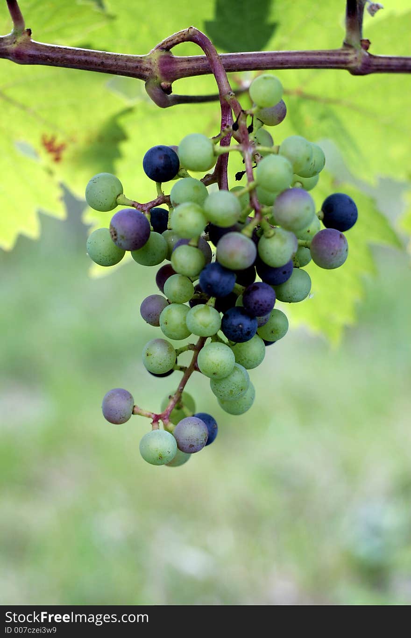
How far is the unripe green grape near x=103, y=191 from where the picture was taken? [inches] 12.2in
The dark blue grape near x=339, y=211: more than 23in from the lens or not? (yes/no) no
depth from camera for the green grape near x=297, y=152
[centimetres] 28.8cm
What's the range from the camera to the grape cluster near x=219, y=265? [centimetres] 28.2cm
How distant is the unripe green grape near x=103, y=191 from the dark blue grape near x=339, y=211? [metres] 0.080m
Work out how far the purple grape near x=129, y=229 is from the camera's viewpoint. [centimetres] 29.4cm
